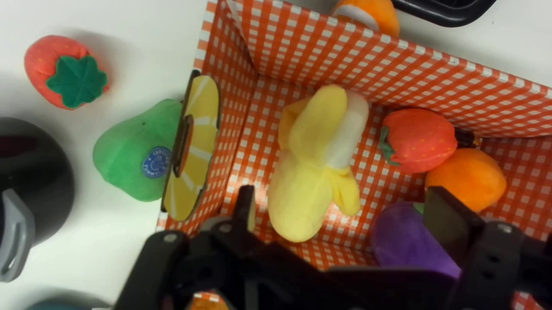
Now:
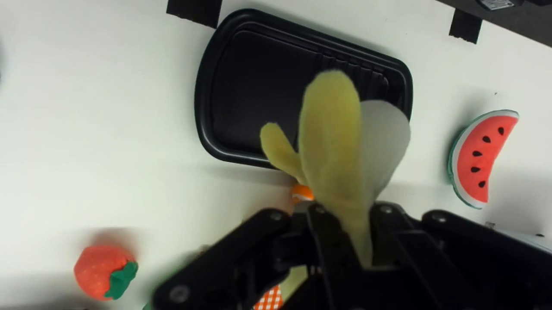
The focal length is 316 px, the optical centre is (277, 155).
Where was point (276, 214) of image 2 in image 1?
on the gripper
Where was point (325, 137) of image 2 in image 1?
moved
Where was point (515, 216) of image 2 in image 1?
out of view
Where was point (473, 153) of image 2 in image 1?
out of view
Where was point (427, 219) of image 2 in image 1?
on the gripper
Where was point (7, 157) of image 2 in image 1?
out of view
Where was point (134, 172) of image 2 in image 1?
out of view
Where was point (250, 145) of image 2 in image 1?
out of view
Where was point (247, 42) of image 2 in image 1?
out of view
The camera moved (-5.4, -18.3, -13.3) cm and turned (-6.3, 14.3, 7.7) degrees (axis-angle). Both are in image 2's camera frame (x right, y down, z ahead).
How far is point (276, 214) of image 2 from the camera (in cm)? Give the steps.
Same point in image 1: it moves with the camera, so can't triangulate
Depth: about 12.0 cm
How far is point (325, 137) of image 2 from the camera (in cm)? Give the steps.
Same point in image 1: it moved, so can't triangulate
Depth: about 12.5 cm
